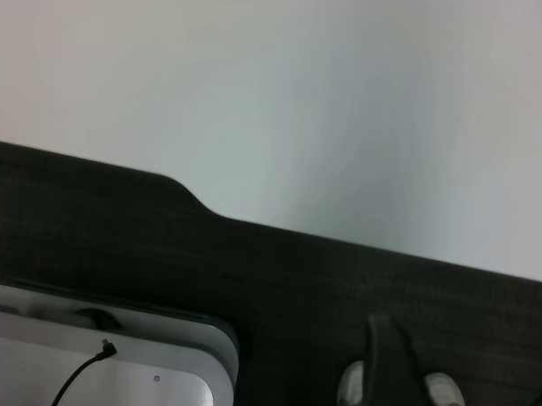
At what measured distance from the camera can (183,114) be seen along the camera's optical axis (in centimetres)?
47.7

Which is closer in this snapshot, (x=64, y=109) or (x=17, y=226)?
(x=64, y=109)

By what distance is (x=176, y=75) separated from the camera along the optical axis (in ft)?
1.565

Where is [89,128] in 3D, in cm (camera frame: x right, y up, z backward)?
(-15.8, 6.5, -47.5)

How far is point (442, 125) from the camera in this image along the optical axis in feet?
1.584

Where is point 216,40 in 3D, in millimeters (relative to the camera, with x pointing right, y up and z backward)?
(-48, 143, -478)

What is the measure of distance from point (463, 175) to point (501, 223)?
0.178ft

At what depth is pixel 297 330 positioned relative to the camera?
2.692ft

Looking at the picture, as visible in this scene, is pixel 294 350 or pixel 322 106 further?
pixel 294 350

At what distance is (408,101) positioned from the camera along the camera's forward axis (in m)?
0.482

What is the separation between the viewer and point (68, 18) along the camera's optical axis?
0.475 m

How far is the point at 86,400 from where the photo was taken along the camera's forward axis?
1.586ft

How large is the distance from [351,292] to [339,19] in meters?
0.451

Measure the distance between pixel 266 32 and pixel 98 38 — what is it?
14.6cm

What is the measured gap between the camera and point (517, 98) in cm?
48.5

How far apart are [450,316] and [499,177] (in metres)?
0.411

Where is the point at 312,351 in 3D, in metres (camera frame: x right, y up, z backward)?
(0.063, -0.227, -0.828)

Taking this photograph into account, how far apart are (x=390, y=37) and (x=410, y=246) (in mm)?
185

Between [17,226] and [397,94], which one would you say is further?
[17,226]

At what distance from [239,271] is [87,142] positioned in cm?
38.1

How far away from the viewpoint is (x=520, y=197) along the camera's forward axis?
0.484 meters
